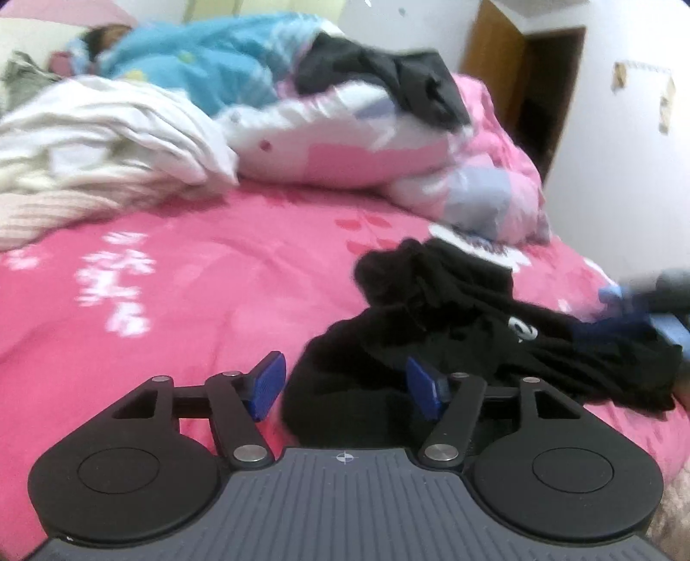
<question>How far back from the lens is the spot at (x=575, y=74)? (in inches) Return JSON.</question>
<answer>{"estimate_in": 56.9}</answer>
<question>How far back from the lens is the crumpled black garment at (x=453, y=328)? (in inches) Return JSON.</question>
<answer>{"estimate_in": 9.1}</answer>
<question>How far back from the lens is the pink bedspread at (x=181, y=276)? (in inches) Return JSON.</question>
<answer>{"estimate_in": 9.6}</answer>
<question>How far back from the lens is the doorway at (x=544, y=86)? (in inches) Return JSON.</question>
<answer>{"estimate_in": 72.3}</answer>
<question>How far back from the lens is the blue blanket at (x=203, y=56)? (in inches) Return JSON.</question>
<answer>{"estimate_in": 18.2}</answer>
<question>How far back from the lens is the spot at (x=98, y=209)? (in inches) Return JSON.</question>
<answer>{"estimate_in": 10.9}</answer>
